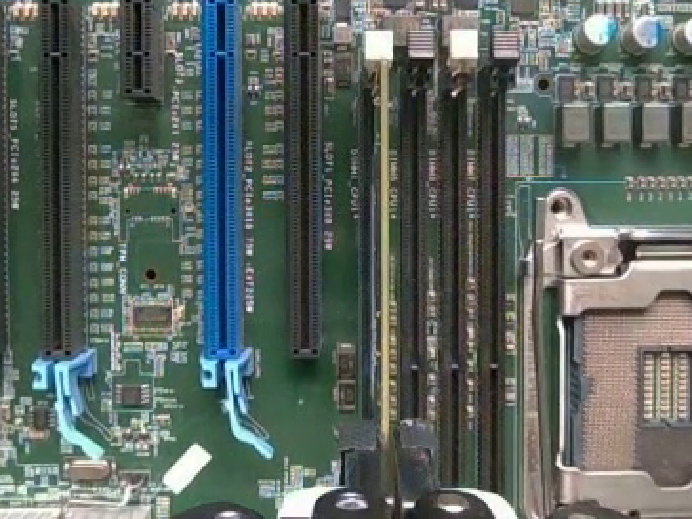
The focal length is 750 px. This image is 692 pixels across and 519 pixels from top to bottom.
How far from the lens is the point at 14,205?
0.633 ft

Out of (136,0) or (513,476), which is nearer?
(136,0)

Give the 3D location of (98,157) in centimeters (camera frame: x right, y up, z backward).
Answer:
(-6.5, 2.7, -19.3)

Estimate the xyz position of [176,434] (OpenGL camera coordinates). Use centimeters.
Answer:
(-4.5, -4.5, -20.1)

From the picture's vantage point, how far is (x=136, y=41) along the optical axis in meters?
0.182

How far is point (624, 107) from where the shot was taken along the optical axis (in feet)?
0.627

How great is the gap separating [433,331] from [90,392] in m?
0.091

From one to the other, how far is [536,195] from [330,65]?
64 millimetres

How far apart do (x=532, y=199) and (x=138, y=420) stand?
0.119 m

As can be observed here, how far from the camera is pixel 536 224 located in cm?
19.7

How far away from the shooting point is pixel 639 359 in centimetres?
20.0

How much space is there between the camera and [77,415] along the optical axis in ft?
0.609

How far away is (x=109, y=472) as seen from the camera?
0.658 ft

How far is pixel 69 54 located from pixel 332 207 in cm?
7.7

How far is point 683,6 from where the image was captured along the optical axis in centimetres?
19.5

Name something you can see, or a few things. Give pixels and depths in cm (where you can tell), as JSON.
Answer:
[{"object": "ram", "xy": [386, 264]}, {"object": "empty processor socket", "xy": [668, 380], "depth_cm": 20.2}]
